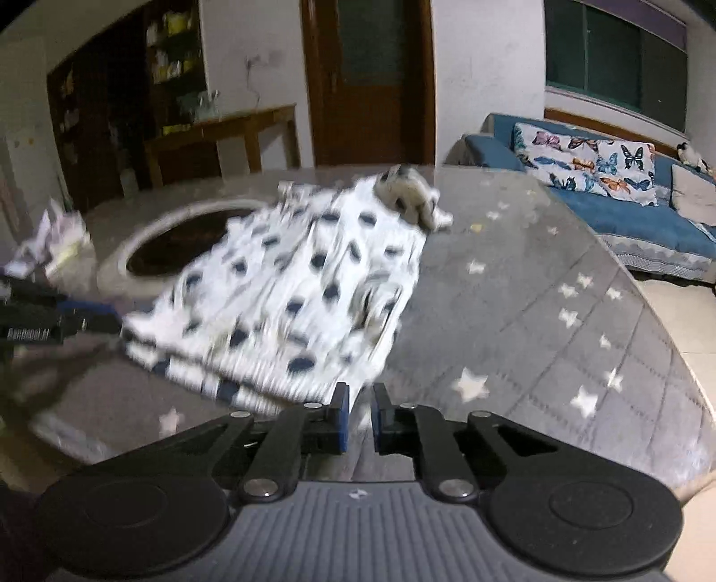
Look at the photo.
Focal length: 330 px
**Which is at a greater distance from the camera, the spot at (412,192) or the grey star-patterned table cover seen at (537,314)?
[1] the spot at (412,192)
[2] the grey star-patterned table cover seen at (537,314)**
[1] the spot at (412,192)

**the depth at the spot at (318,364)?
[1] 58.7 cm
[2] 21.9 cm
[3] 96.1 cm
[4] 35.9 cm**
[2] 21.9 cm

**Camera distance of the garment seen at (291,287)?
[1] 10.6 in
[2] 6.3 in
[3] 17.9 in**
[1] 10.6 in

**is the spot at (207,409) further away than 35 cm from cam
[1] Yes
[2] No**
[2] No

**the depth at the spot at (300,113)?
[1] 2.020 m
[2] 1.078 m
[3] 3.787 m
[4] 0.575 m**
[1] 2.020 m

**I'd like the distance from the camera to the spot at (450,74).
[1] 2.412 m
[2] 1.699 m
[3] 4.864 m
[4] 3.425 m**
[2] 1.699 m

